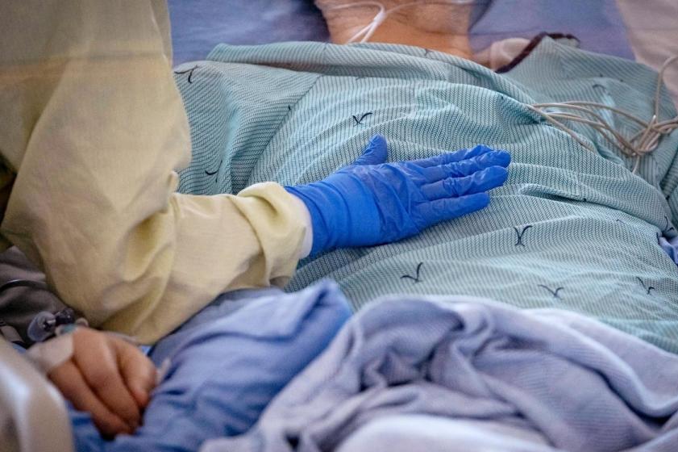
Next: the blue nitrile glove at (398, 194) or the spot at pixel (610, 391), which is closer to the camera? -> the spot at pixel (610, 391)
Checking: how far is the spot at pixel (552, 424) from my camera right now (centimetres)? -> 82.7 cm
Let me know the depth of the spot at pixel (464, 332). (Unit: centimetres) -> 84.5 cm
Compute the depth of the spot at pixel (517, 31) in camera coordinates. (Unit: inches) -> 57.4 in
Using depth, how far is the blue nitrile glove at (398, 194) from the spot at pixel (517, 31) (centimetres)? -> 49.7 cm
